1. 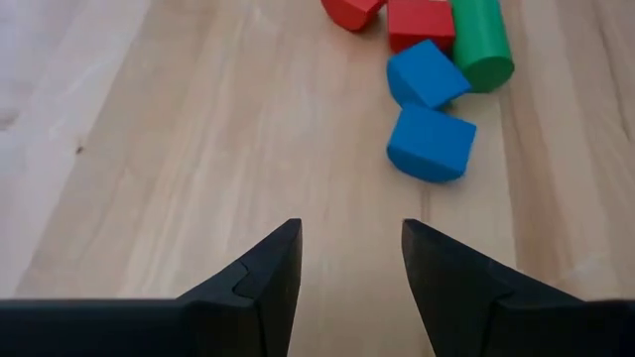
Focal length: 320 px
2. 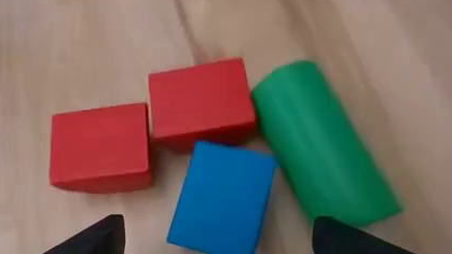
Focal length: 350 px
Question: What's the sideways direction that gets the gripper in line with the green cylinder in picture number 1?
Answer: Right.

